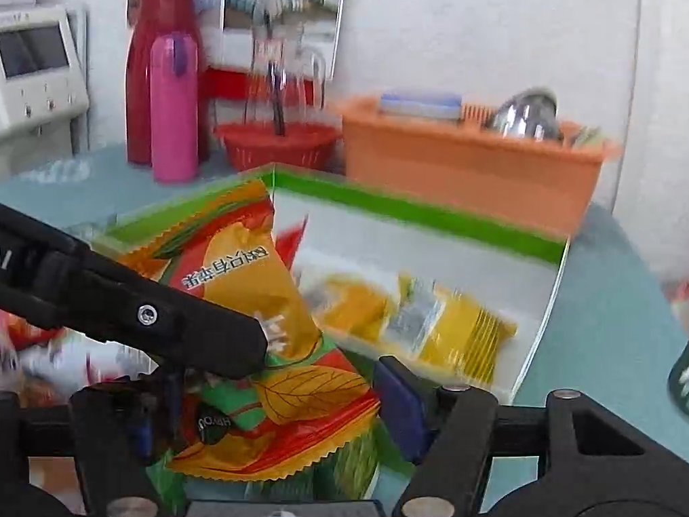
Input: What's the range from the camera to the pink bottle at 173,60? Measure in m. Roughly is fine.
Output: Close to 0.60 metres.
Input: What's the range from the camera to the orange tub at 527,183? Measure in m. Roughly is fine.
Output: Close to 0.45 metres.
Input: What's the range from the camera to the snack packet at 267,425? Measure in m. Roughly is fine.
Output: Close to 0.12 metres.
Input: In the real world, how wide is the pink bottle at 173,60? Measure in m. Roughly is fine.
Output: Just about 0.06 metres.
